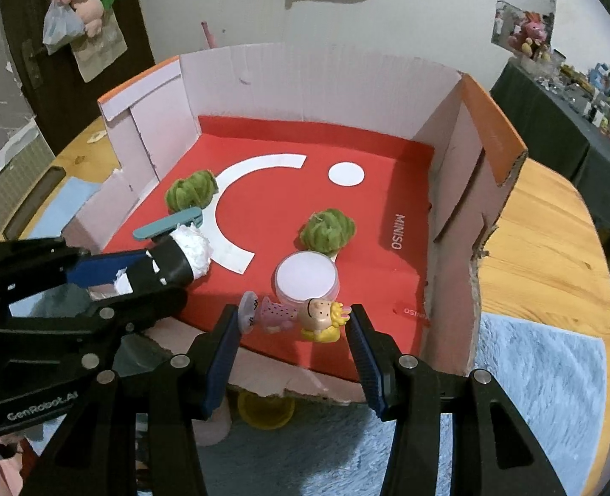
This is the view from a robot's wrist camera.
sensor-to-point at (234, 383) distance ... 0.092 m
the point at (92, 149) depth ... 0.323 m
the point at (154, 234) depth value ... 0.159 m
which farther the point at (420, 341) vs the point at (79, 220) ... the point at (79, 220)
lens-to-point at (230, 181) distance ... 0.230 m
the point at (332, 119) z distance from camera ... 0.226 m
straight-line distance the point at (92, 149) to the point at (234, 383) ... 0.473 m
